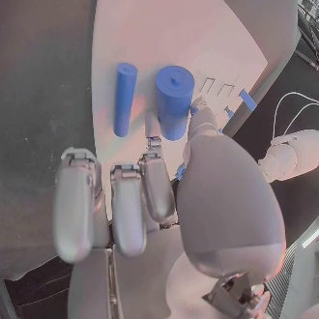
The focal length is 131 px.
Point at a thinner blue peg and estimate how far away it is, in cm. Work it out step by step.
Pixel: (124, 98)
Edge pixels: (122, 136), (127, 63)
Size in the image = √((127 − 122)² + (136 − 63)²) = 73 px
Physical size ≈ 4.8 cm
Distance = focal length × physical size ÷ size in the image = 131 × 4.8 ÷ 73 = 8.6 cm
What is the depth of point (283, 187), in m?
0.777
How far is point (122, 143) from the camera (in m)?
0.138
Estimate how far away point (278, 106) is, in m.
0.591
